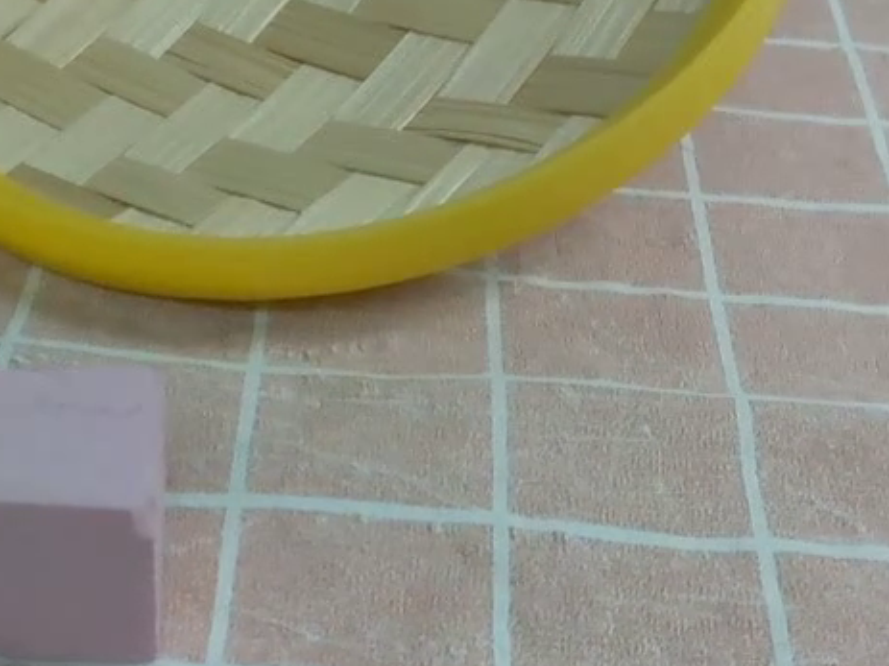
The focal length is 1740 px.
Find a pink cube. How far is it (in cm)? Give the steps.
Position in the image: (50, 448)
Edge pixels: (50, 369), (50, 659)
Size in pixels = 659 - 369 = 290 px
Actual size ≈ 4.7 cm
Distance from the camera = focal length * actual size / size in pixels = 1740 * 4.7 / 290 = 28.2 cm
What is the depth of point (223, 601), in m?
0.298
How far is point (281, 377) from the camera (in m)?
0.343
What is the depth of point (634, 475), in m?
0.328
